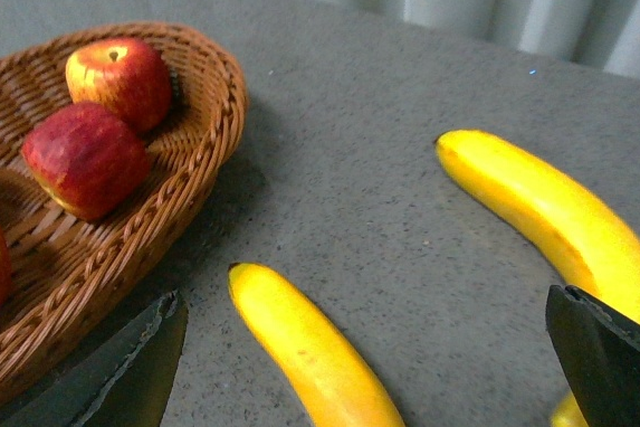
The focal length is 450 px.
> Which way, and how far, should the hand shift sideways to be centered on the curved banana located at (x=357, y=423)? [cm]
right: 1.0 centimetres
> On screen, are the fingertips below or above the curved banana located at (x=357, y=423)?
above
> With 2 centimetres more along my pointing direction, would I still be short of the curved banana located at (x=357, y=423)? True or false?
true
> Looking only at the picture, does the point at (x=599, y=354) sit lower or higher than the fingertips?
lower
